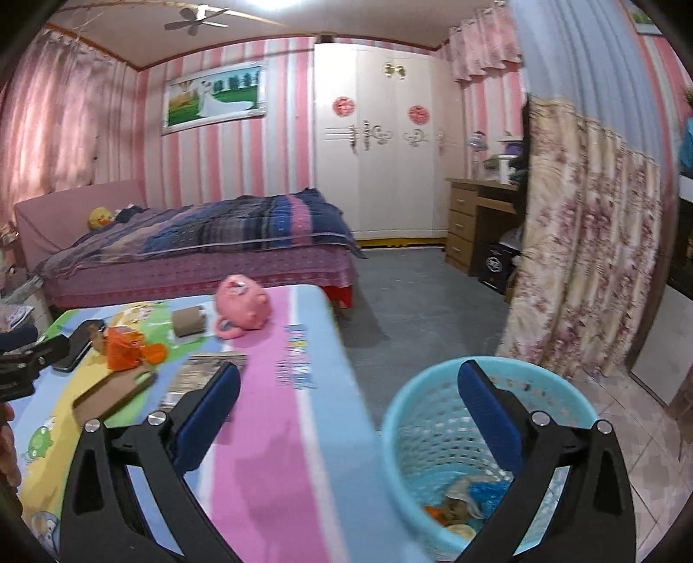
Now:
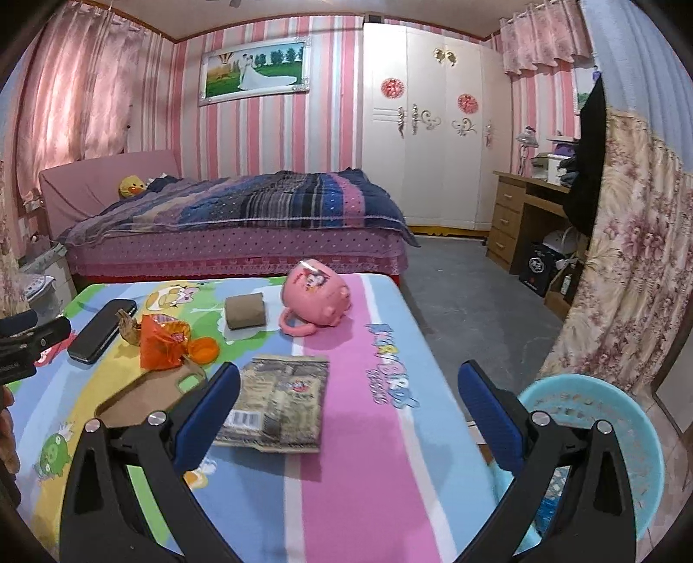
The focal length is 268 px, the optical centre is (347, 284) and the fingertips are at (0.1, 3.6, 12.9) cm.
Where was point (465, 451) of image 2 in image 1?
[354, 420]
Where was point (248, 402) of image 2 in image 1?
[182, 386]
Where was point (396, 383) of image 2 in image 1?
[299, 370]
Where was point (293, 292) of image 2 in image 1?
[223, 302]
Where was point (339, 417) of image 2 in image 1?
[249, 396]
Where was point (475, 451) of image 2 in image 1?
[364, 420]
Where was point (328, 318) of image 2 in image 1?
[250, 321]
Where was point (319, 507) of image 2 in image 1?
[228, 463]
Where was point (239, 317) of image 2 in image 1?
[181, 325]
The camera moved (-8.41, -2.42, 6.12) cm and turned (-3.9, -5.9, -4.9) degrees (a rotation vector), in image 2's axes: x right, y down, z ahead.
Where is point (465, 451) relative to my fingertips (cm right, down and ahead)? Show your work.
Same point in image 1: (354, 420)
Lens distortion: too large to triangulate
Depth by eye ≈ 18.9 cm
Right of the camera ≈ 10.6 cm
Down from the camera ≈ 15.0 cm
From the fingertips = (right, down, depth) - fingertips = (10.6, 15.0, 18.9) - (0.1, 3.6, 12.9) = (10.5, 11.4, 6.0) cm
Between the fingers? no
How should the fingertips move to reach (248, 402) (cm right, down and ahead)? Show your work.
Same point in image 1: (182, 386)
Lens distortion: too large to triangulate
Depth by eye ≈ 22.1 cm
Right of the camera ≈ -9.2 cm
Down from the camera ≈ 11.0 cm
From the fingertips = (right, down, depth) - fingertips = (-9.2, 11.0, 22.1) - (0.1, 3.6, 12.9) = (-9.3, 7.4, 9.2) cm
Between the fingers? no
